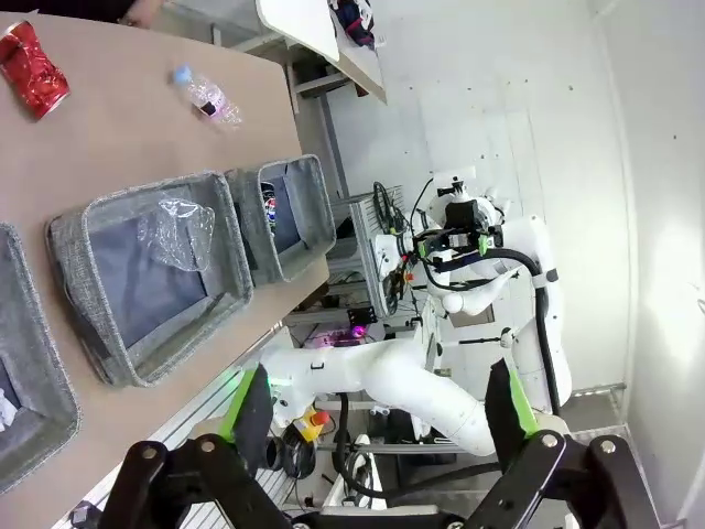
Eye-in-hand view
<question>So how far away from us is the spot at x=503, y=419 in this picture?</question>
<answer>117 mm</answer>
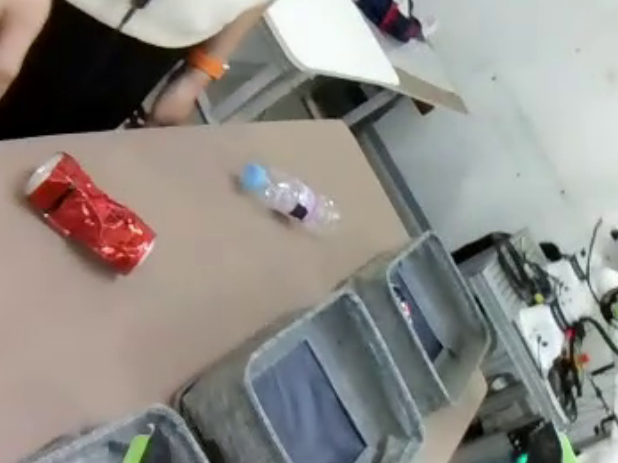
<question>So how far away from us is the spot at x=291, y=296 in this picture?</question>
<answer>815 mm</answer>
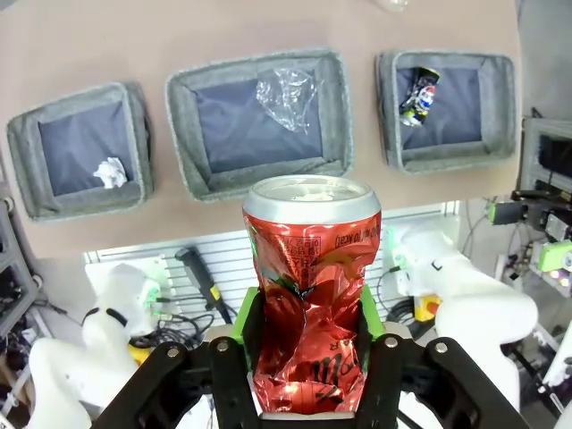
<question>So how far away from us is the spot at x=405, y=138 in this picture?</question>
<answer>594 mm</answer>
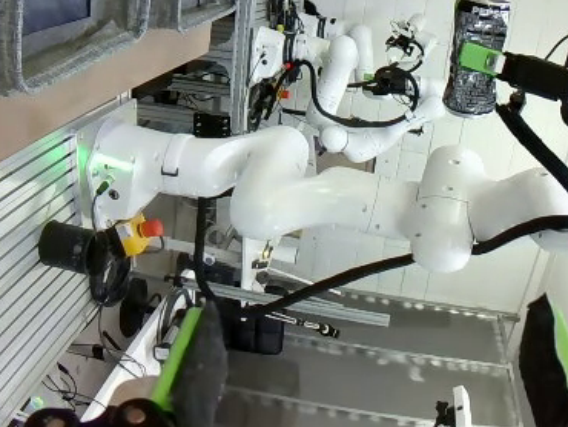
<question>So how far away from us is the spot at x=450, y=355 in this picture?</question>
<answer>3742 mm</answer>
